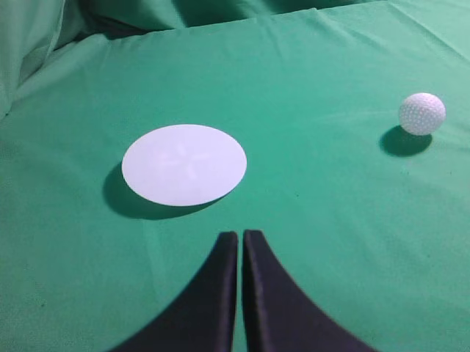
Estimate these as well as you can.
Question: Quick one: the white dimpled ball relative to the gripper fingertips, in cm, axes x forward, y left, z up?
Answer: (20.9, -16.7, 8.0)

